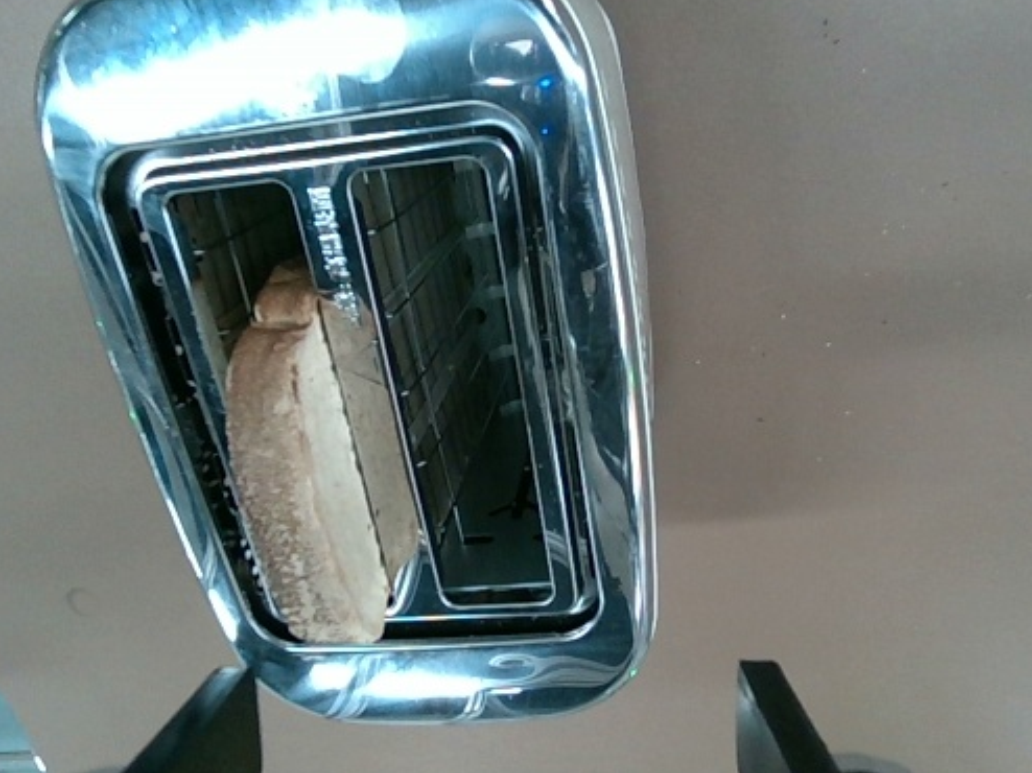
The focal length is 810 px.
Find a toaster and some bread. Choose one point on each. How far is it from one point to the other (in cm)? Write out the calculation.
Toaster: pixel (360, 115), depth ≈ 19.7 cm
Bread: pixel (312, 435), depth ≈ 20.2 cm
Offset across the image ≈ 7.9 cm
Depth offset = 20.2 - 19.7 = 0.5 cm
Distance = √(offset across the image² + depth offset²) = √(7.9² + 0.5²) = 7.9 cm
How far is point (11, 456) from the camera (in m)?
0.48
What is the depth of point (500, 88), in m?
0.19
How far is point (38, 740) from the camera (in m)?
0.58
